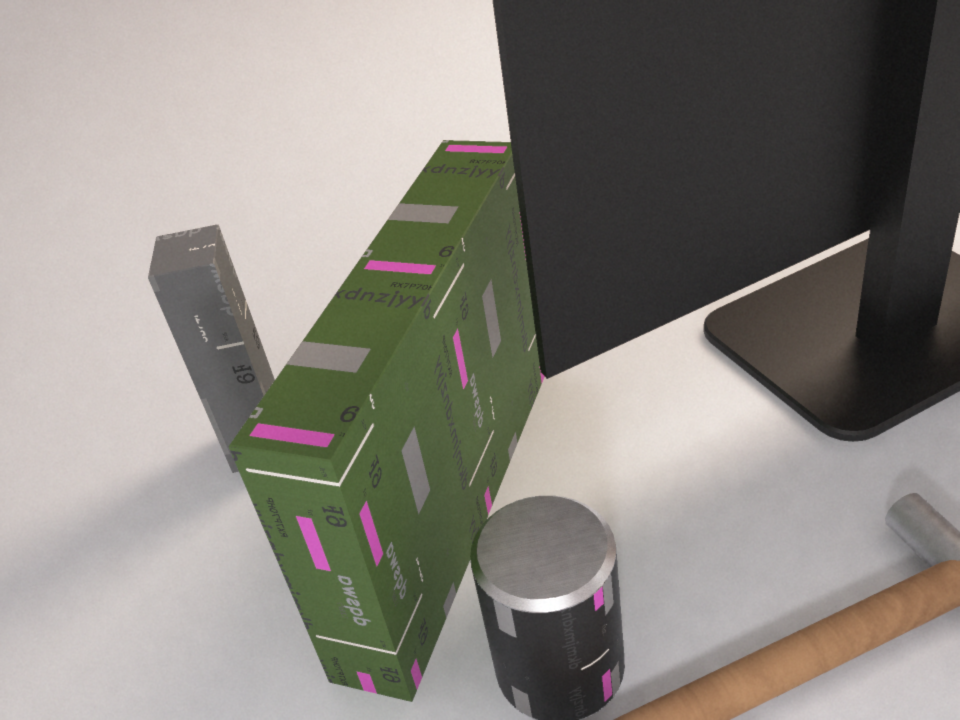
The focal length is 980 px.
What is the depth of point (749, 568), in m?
0.595
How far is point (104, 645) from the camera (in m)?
0.618
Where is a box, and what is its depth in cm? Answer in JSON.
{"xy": [211, 327], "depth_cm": 63.9}
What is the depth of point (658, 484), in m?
0.657
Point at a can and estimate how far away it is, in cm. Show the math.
Pixel: (551, 606)
Endpoints: (482, 613), (620, 603)
Apparent span = √((620 − 482)² + (613 − 603)²) = 138 px
Actual span ≈ 7.0 cm
Depth = focal length × actual span ÷ apparent span = 980 × 7.0 ÷ 138 = 49.7 cm
